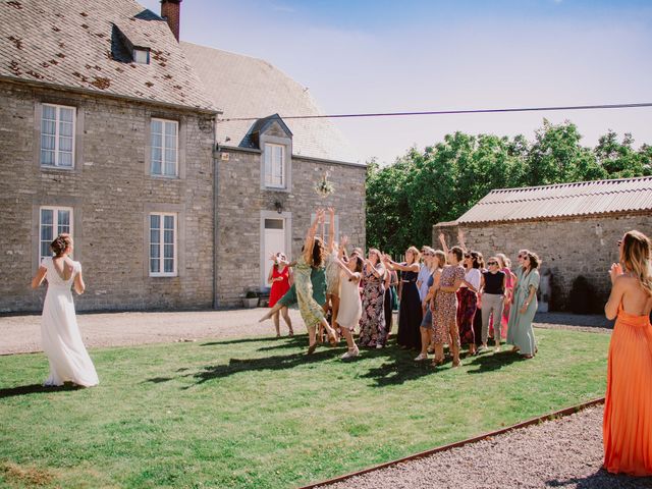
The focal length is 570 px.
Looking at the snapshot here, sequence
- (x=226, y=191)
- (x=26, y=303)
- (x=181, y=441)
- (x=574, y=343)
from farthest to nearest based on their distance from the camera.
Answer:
(x=226, y=191) > (x=26, y=303) > (x=574, y=343) > (x=181, y=441)

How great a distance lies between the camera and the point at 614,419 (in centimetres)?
470

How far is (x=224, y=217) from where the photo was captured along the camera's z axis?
2064 centimetres

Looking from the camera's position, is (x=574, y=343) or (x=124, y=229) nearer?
(x=574, y=343)

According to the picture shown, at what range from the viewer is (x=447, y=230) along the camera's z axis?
76.0ft

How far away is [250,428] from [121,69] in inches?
660

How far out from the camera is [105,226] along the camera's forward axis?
18.0 metres

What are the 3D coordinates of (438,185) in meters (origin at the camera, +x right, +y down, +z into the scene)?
(7.03, -3.66, 35.34)

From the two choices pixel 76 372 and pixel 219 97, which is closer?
pixel 76 372

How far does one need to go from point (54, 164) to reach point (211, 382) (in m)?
12.8

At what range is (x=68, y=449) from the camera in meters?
4.87

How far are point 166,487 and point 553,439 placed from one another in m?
3.53

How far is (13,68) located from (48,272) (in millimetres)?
12136

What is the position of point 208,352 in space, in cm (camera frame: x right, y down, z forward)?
(-205, 189, 988)

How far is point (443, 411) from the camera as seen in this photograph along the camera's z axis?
20.5 ft

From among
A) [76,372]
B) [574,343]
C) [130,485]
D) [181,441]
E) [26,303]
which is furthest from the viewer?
[26,303]

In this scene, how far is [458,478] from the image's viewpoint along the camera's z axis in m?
4.39

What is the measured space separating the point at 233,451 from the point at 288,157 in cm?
1826

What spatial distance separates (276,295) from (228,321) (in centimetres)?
375

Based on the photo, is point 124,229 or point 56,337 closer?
point 56,337

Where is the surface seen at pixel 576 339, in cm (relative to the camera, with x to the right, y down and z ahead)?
(532, 202, 1202)

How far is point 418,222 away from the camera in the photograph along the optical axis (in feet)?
121

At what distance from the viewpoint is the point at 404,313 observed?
10.4 metres
